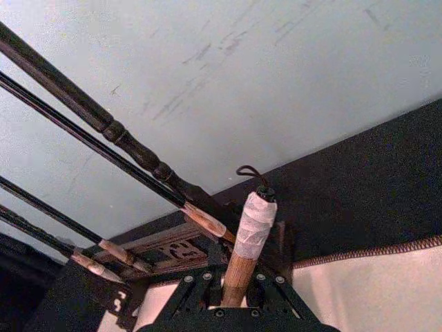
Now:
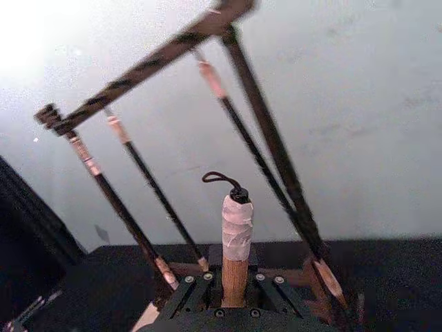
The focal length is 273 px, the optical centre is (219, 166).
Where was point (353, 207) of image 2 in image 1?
[266, 131]
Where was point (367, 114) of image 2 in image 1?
[229, 19]
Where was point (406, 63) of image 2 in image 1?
out of view
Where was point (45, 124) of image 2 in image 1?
out of view
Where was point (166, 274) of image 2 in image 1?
[90, 267]
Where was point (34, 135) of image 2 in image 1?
out of view
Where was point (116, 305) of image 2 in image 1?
[86, 308]
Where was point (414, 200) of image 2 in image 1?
[319, 102]
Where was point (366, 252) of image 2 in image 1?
[292, 174]
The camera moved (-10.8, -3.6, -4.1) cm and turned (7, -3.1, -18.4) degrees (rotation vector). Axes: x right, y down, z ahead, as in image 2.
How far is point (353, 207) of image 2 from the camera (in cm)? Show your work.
Same point in image 1: (266, 131)
Lens distortion: small
Corrected for the turn = (266, 131) rotated by (-7, 3.1, 18.4) degrees = (284, 183)
Shift in x = 284 - 353 = -69 px
Pixels from centre = 284 - 219 = 65 px
Depth = (focal length × move right - pixels from centre × move ahead) / shift = (273 × (-10.8) - 65 × (-4.1)) / (-69) = (-2948.4 - (-266.5)) / (-69) = -2681.9 / (-69) = 38.9 cm
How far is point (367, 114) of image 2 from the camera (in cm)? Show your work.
Same point in image 1: (229, 19)
Lens distortion: small
Corrected for the turn = (229, 19) rotated by (-7, 3.1, 18.4) degrees = (281, 70)
Shift in x = 281 - 367 = -86 px
Pixels from centre = 281 - 219 = 62 px
Depth = (focal length × move right - pixels from centre × move ahead) / shift = (273 × (-10.8) - 62 × (-4.1)) / (-86) = (-2948.4 - (-254.2)) / (-86) = -2694.2 / (-86) = 31.3 cm
